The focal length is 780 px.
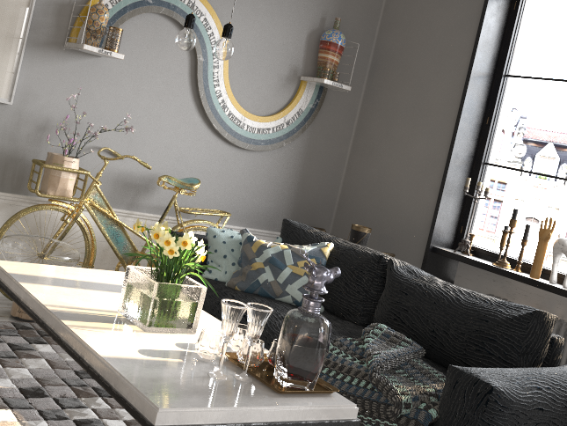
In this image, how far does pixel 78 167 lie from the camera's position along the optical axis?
14.2ft

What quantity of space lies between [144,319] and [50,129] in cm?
218

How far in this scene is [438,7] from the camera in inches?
211

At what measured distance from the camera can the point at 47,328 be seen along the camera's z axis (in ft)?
8.38

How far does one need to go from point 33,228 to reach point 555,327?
307cm

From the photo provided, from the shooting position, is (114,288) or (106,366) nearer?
(106,366)

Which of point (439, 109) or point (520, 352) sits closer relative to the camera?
point (520, 352)

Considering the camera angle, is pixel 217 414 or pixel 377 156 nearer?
pixel 217 414

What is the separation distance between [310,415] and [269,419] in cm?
15

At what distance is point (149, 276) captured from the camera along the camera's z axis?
2.82 metres

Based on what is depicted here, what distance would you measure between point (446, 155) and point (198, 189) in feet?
5.39

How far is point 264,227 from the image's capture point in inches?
218

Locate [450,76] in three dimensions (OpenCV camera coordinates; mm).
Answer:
(1110, -913, 5203)

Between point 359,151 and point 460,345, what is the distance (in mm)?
2515

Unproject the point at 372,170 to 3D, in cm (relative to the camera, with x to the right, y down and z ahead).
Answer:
(64, -31, 566)

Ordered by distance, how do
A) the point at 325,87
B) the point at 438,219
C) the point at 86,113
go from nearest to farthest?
the point at 86,113 < the point at 438,219 < the point at 325,87

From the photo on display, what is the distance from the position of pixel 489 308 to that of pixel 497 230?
39.5 m

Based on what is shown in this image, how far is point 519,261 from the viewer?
15.8 ft

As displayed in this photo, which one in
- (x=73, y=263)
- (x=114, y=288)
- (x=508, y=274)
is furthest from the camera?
(x=508, y=274)

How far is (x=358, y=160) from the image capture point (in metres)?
5.78

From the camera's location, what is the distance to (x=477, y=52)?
5.03 metres

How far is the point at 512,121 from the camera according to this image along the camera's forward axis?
4164cm

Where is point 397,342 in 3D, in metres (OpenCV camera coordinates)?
(0.49, 0.56, 3.47)
